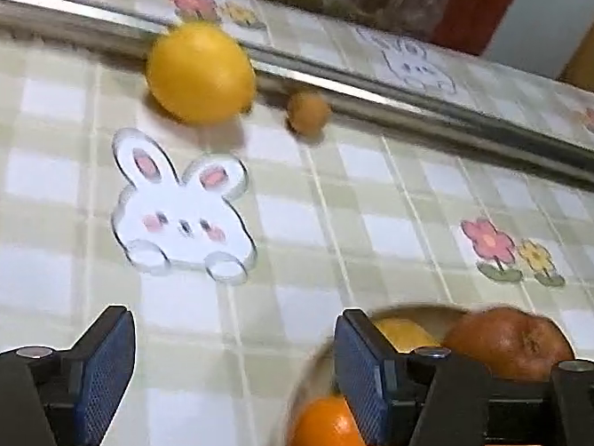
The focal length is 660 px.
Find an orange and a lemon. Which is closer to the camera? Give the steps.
Orange: at (325, 435), depth ~ 21.3 cm
Lemon: at (197, 67), depth ~ 35.0 cm
Compare the depths: 21.3 < 35.0
Closer to the camera: orange
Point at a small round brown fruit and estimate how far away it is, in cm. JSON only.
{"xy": [518, 343], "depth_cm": 24.8}
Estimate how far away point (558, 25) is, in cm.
116.3
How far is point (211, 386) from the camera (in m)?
0.254
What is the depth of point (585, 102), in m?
0.672
